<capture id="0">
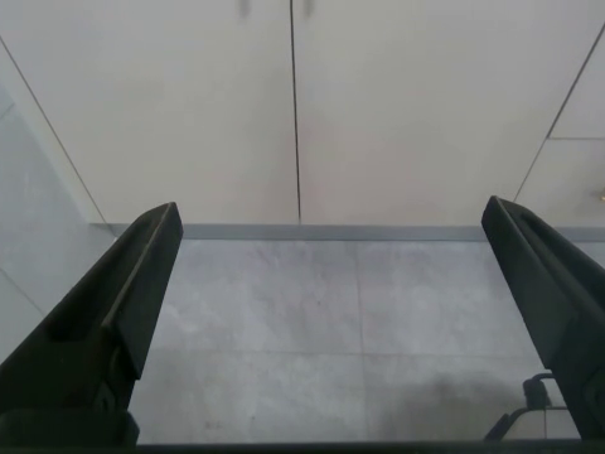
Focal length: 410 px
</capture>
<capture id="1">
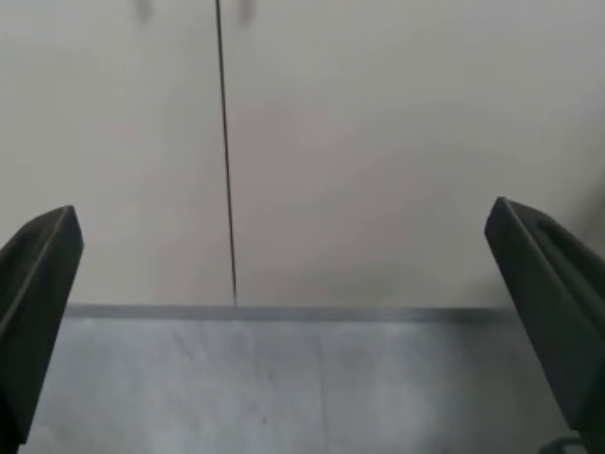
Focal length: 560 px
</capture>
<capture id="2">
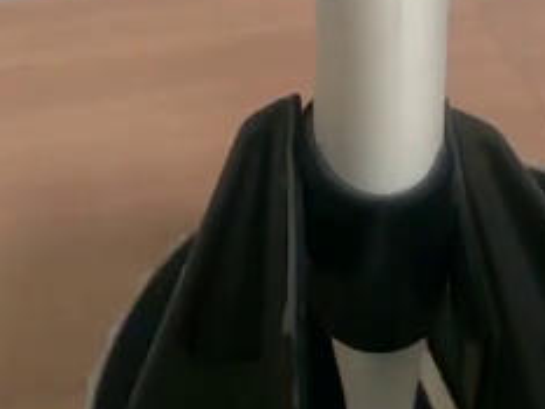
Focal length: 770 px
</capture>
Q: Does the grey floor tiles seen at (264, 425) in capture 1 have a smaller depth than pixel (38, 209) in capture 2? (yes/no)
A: No
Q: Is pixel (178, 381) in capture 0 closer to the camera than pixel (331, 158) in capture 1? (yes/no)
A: No
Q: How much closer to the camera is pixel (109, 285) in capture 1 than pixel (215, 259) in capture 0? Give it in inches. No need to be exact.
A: 10 inches
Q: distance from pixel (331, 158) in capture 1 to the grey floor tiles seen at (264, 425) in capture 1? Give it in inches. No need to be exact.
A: 17 inches
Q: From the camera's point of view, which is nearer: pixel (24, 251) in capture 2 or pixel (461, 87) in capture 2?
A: Pixel (24, 251) in capture 2
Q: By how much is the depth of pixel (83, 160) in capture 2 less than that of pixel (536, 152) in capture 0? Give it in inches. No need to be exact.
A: 9 inches
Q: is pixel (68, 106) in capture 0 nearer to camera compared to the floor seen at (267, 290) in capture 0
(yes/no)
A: Yes
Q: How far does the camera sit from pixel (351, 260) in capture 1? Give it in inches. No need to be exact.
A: 28 inches
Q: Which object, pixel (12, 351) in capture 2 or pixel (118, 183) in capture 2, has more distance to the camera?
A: Pixel (118, 183) in capture 2
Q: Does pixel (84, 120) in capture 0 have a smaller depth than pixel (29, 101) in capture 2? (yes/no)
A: No
